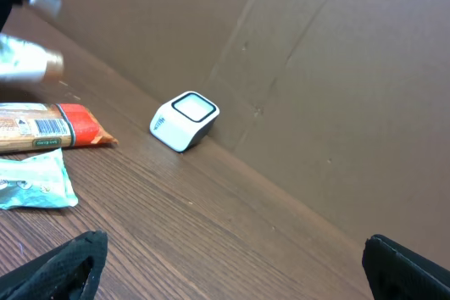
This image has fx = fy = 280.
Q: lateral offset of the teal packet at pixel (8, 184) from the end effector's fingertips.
0.216 metres left
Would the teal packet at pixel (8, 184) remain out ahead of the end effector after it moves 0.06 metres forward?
yep
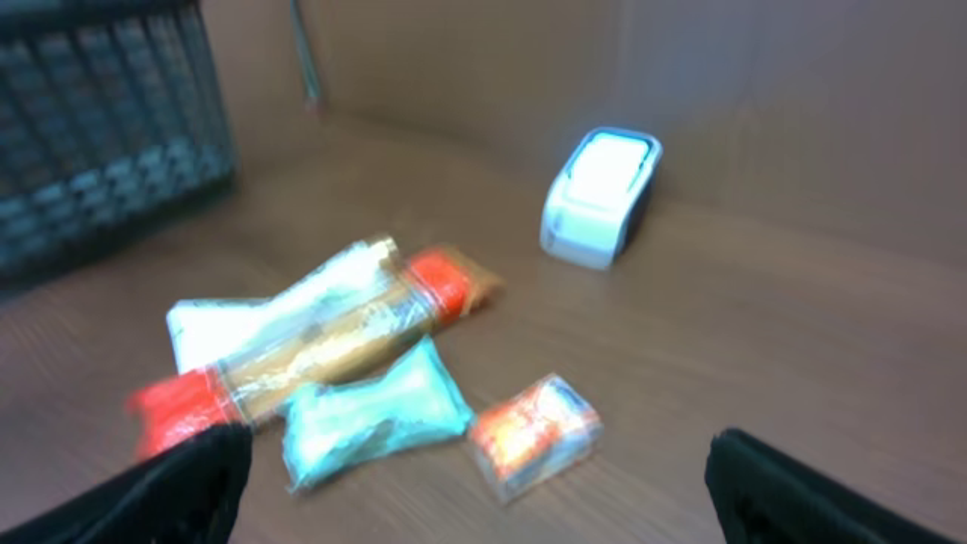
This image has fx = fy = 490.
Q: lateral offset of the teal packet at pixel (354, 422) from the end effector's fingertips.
0.088 metres left
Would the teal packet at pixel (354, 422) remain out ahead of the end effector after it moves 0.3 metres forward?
nope
